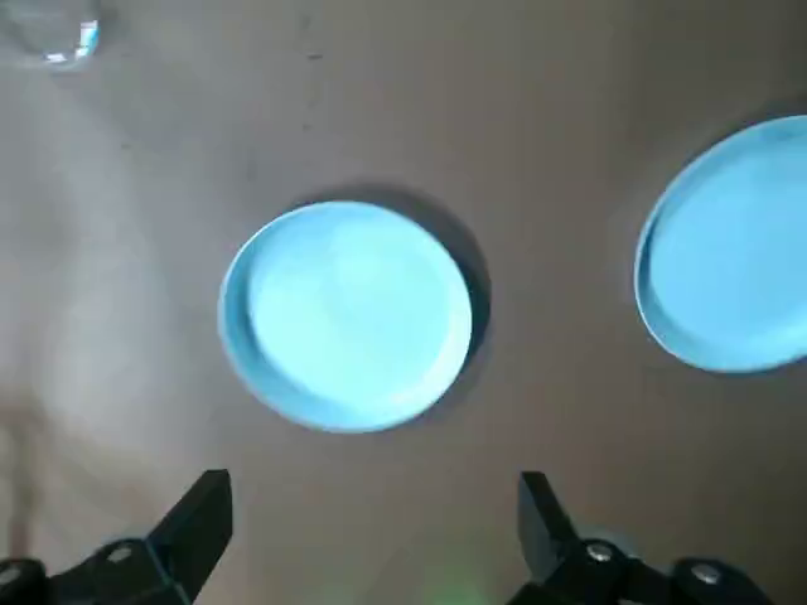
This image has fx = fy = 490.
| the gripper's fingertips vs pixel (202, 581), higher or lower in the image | higher |
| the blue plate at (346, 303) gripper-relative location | 37 mm left; 31 mm up; 219 mm forward |
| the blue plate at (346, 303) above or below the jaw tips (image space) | above |
